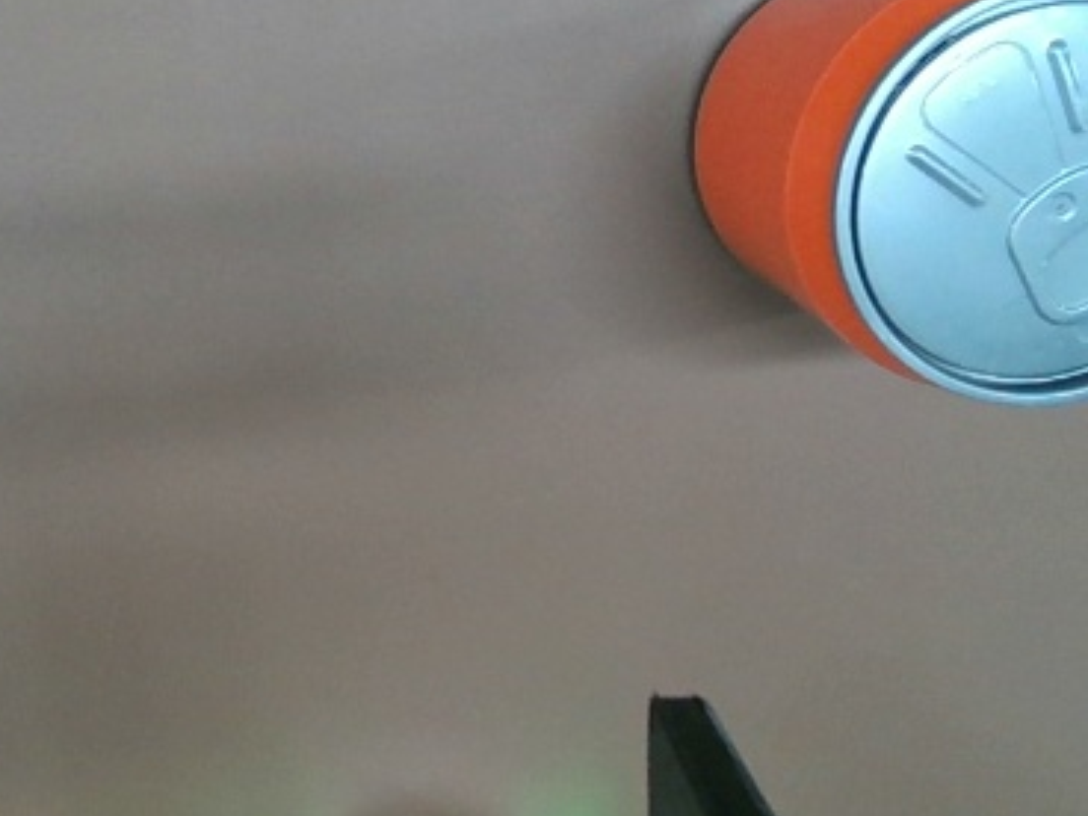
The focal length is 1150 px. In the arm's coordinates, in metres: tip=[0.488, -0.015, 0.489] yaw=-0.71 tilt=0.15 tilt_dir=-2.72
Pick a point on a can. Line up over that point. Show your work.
Can: at (1003, 164)
Where the gripper would land: (414, 192)
Gap right in the picture ≈ 0.224 m
Gap up in the picture ≈ 0.040 m
Picture right, in the arm's axes = (cos(yaw), sin(yaw)) = (cos(-0.71), sin(-0.71)) = (0.758, -0.652)
Picture up, in the arm's axes = (-sin(yaw), cos(yaw)) = (0.652, 0.758)
Move = gap right × picture right + gap up × picture up = 0.224 × (0.758, -0.652) + 0.040 × (0.652, 0.758) = (0.196, -0.116) m
Goal = tip + move = (0.488, -0.015) + (0.196, -0.116) = (0.684, -0.131) m
Length of the move = √(0.196² + (-0.116)²) = 0.228 m
Lined up before moving (within 0.02 m)? 0.228 ≥ 0.02, so no
